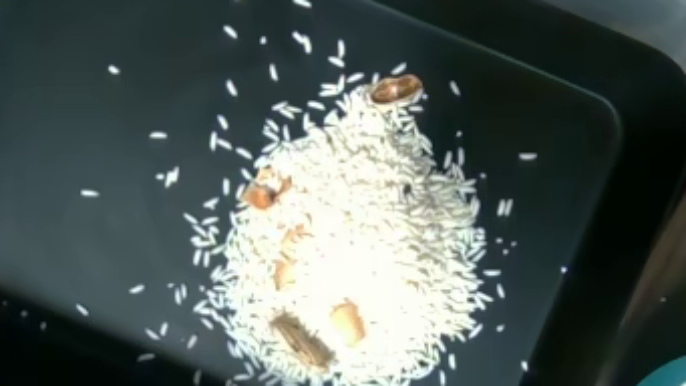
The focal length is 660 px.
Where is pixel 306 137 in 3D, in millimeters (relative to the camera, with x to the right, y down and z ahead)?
(-14, -21, 252)

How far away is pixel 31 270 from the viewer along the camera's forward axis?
0.258 meters

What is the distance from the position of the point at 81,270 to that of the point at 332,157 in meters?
0.107

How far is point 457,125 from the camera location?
0.251 m

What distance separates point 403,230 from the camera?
0.246 m

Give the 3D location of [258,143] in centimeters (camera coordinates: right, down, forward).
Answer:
(-3.2, -1.9, 25.3)

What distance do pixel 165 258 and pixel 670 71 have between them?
19.2cm

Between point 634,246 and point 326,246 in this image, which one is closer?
point 634,246

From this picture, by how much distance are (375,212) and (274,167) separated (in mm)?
42

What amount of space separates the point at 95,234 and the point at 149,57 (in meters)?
0.072

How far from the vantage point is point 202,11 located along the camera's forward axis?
0.255m

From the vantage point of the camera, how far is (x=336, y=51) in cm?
25.3

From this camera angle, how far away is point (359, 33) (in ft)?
0.828

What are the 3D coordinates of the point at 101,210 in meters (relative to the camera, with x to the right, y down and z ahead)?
(-0.093, 0.007, 0.256)

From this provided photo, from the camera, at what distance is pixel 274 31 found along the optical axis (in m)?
0.254

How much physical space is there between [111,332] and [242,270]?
5.7cm

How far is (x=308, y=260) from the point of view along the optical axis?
24.6 cm

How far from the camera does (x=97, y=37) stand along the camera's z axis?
25.7 cm

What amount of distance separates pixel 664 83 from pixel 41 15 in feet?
0.758

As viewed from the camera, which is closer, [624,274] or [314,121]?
[624,274]

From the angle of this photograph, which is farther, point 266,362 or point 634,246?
point 266,362
